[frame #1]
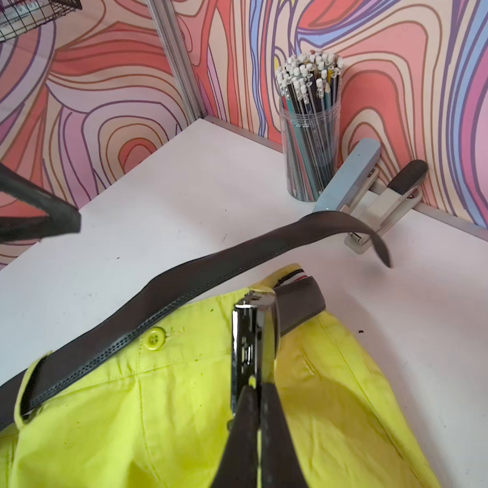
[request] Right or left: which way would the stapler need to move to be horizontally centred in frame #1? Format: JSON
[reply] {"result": "left"}
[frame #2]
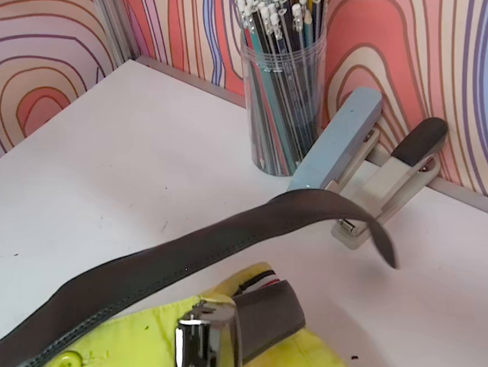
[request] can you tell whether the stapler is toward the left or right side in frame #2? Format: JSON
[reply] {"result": "right"}
